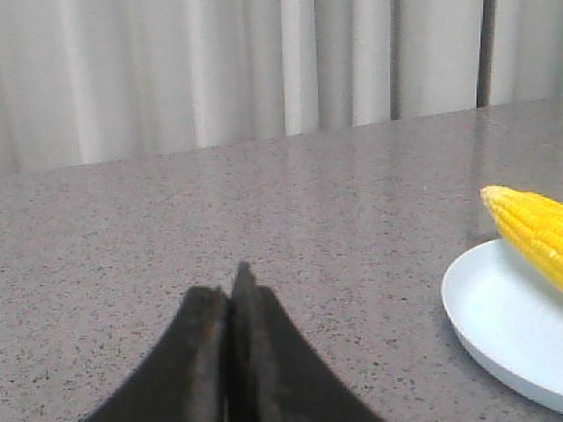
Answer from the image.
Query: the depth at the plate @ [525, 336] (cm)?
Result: 40.3 centimeters or so.
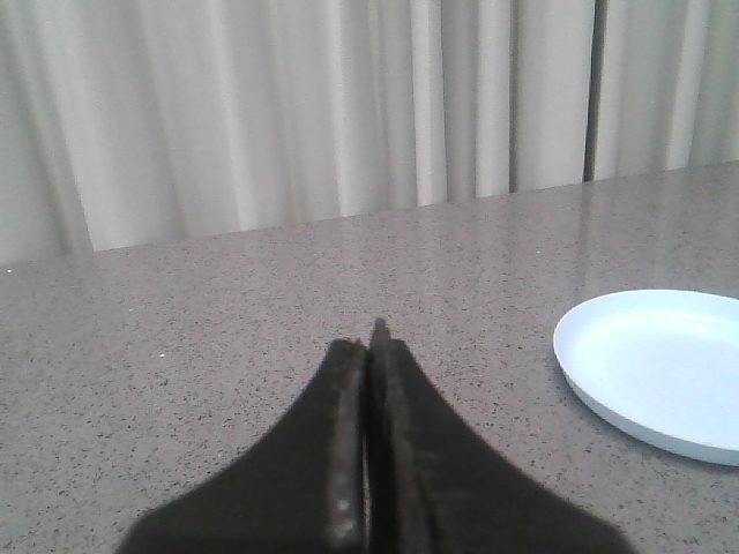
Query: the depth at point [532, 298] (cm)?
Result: 50.8 centimeters or so.
